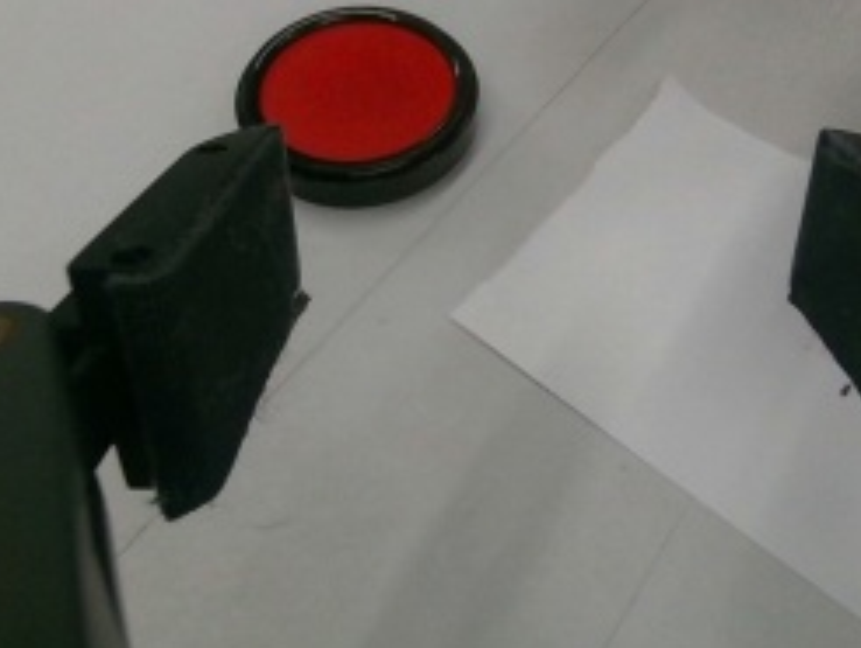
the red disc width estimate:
0.05 m
